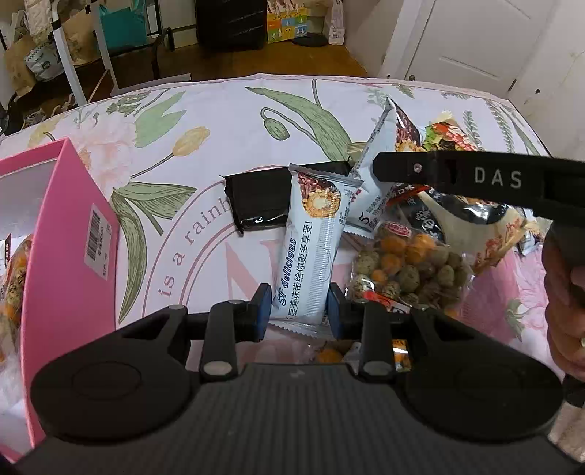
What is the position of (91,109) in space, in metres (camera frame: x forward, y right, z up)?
(0.300, -0.311, 0.178)

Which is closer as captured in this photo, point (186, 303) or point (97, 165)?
point (186, 303)

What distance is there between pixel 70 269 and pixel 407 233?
238mm

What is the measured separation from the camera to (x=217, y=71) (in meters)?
1.097

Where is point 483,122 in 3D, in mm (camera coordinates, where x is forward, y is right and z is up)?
(357, 317, 174)

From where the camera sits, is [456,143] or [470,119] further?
[470,119]

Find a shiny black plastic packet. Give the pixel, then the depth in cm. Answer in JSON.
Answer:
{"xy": [255, 201], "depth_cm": 22.7}

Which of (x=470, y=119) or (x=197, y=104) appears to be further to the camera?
(x=470, y=119)

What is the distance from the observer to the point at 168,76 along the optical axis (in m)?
1.047

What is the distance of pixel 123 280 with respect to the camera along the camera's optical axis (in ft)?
0.631

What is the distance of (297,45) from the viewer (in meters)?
1.314

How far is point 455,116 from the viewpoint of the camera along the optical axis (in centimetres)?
34.9

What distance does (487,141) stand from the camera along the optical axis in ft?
1.080

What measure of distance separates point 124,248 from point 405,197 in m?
0.248

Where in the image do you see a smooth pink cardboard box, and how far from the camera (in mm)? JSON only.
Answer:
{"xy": [83, 204], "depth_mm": 150}

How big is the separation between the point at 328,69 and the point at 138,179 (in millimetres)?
1246

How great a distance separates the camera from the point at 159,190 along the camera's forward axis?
23.8 centimetres

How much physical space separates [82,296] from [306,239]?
0.494 feet

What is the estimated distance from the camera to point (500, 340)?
0.599 ft
